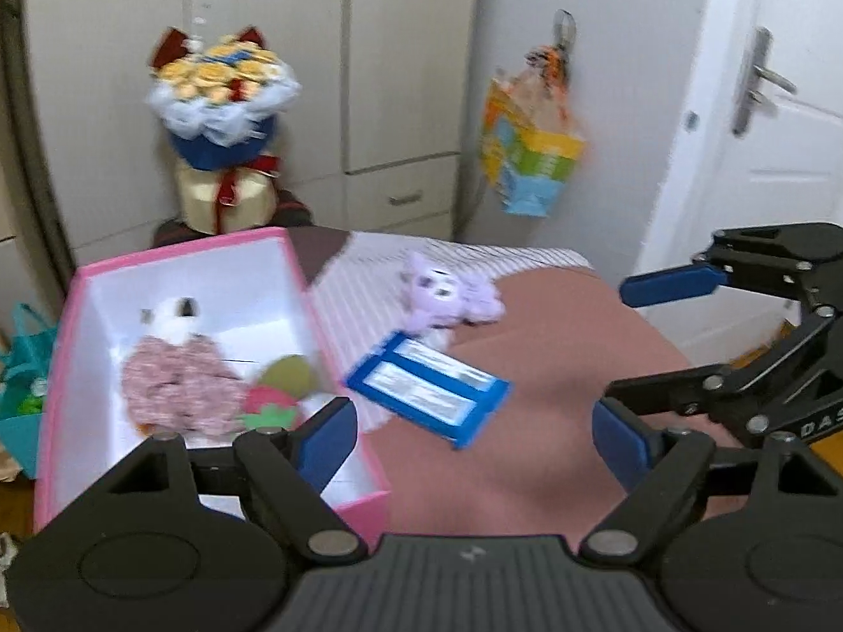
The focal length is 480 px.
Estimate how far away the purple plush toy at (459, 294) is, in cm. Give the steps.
Physical size ≈ 9.9 cm
Edges: (405, 294), (497, 294)
Apparent size = 497 - 405 = 92 px
Depth = focal length × physical size / apparent size = 480 × 9.9 / 92 = 51.7 cm
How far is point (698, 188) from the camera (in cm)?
82.0
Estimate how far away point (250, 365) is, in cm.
41.0
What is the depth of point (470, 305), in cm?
48.3
